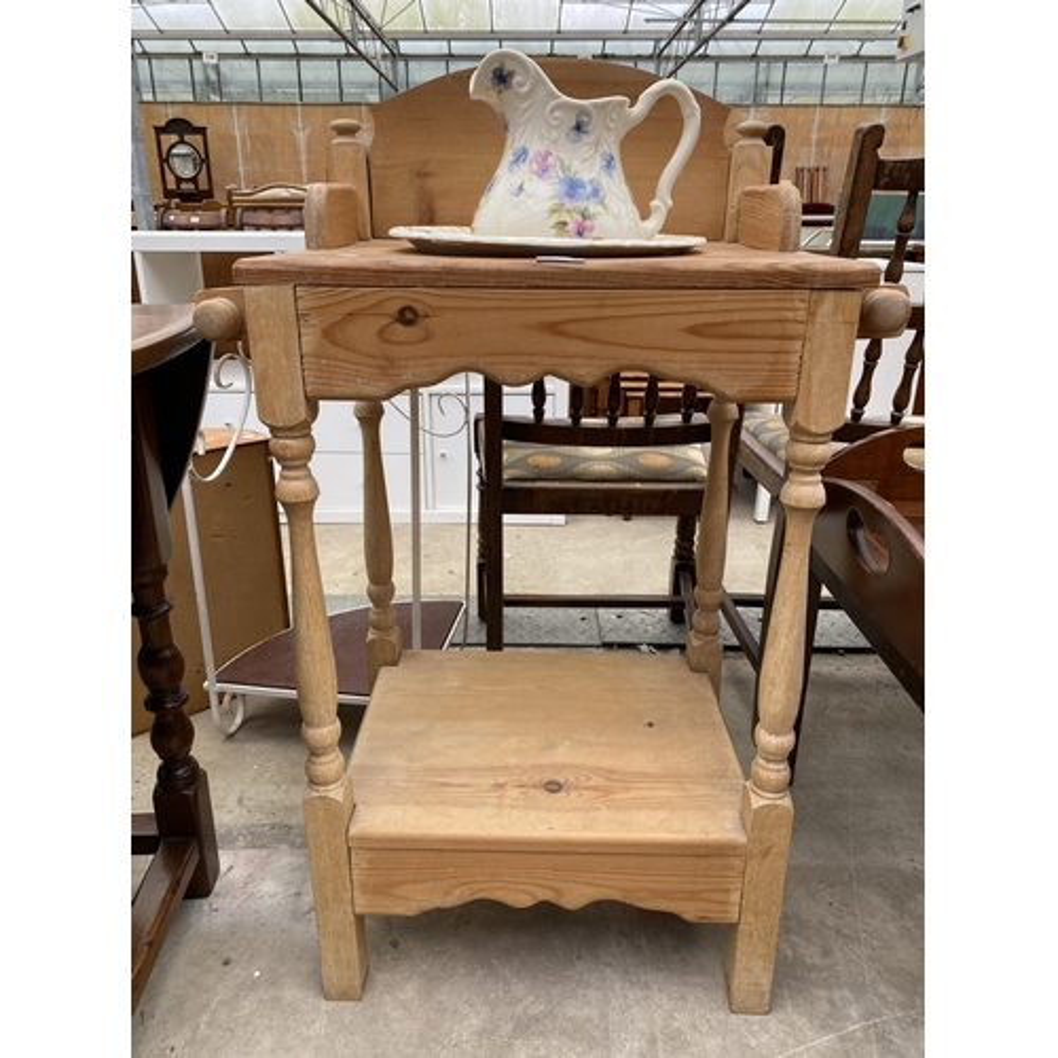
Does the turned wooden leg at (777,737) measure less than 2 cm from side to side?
no
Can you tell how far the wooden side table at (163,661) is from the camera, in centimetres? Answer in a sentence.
The wooden side table at (163,661) lies at roughly 113.6 cm from the camera.
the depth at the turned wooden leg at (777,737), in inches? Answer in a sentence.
The turned wooden leg at (777,737) has a depth from the camera of 39.5 in.
